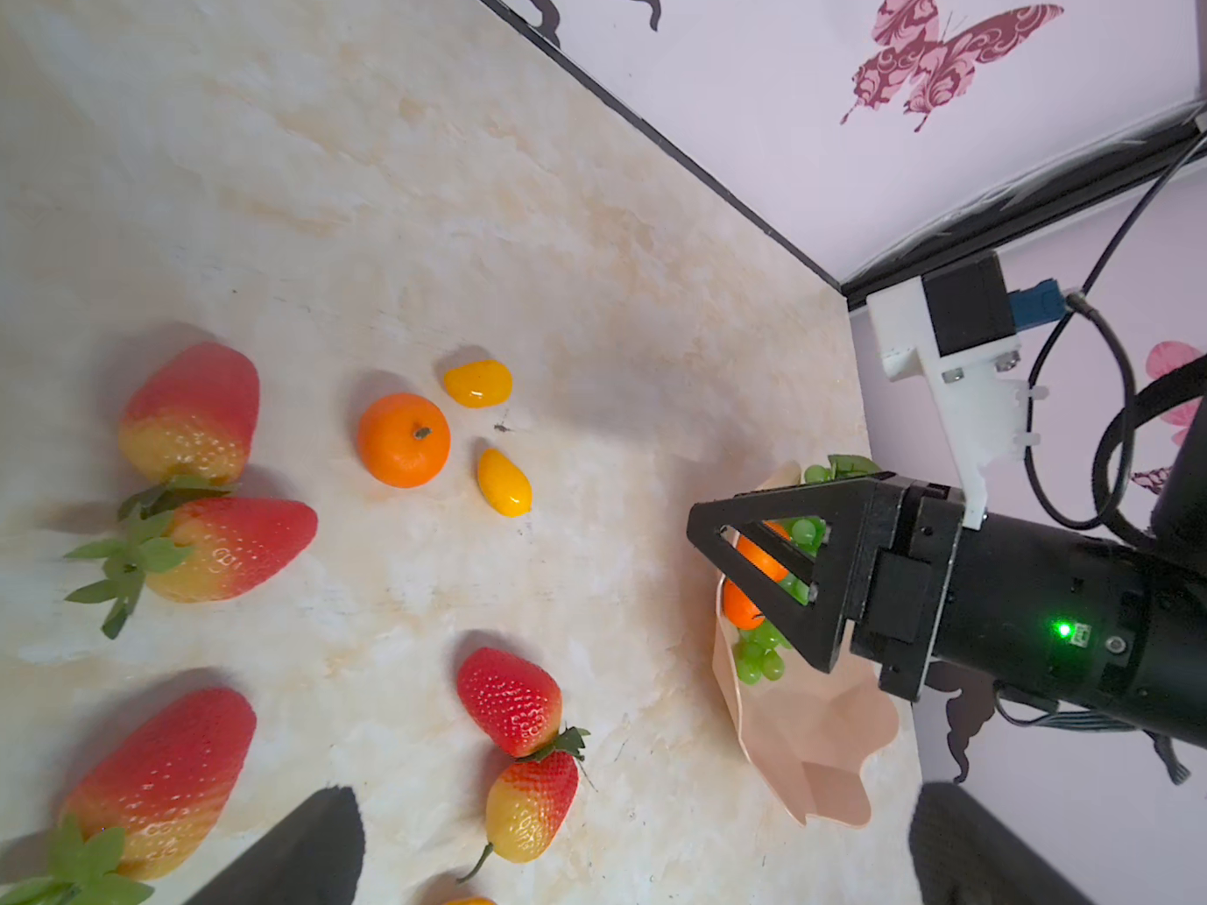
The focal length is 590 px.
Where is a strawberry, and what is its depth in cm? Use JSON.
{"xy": [141, 809], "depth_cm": 18.0}
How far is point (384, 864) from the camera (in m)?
0.254
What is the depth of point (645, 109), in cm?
56.3
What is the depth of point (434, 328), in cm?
32.6
